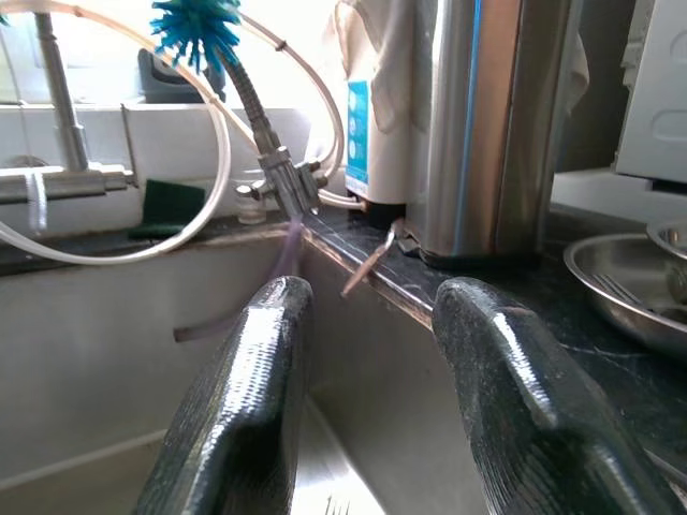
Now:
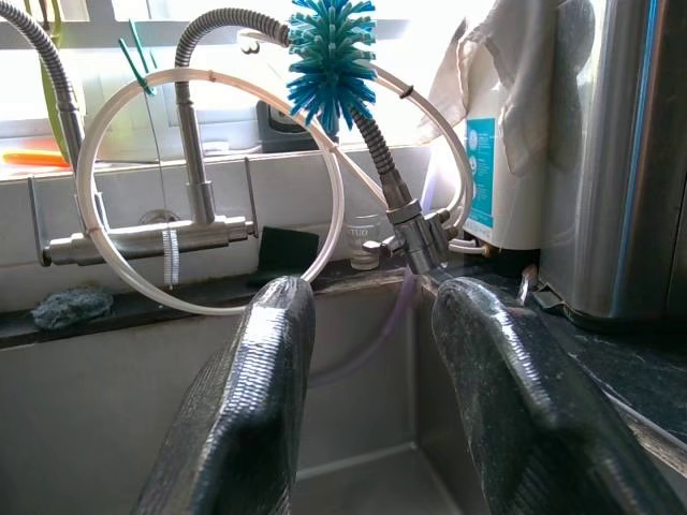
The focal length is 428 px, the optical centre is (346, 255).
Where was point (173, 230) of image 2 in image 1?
[39, 175]
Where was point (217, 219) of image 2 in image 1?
[91, 166]
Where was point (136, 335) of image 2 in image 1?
[1, 286]
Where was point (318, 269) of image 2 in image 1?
[203, 222]
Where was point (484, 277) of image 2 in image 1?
[361, 229]
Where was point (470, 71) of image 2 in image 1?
[349, 35]
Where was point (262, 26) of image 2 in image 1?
out of view
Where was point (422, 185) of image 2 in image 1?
[306, 143]
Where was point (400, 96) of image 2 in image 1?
[275, 48]
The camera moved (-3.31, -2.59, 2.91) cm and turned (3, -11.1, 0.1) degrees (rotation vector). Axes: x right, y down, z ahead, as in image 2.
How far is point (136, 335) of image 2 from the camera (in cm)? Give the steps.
Same point in image 1: (1, 286)
Lens distortion: small
With the camera's turn undone = (1, 286) rotated by (-3, 11.1, -0.1) degrees = (119, 304)
Disparity in y = 304 - 335 = -31 px
Pixels from centre = 304 - 255 = 49 px
Depth = (focal length * move down - pixels from centre * move ahead) / disparity = (428 * (-2.59) - 49 * 2.91) / (-31) = (-1108.52 - 142.59) / (-31) = -1251.11 / (-31) = 40.4 cm
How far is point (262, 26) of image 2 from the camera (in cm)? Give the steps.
Same point in image 1: out of view, so can't triangulate
Depth: about 31.4 cm
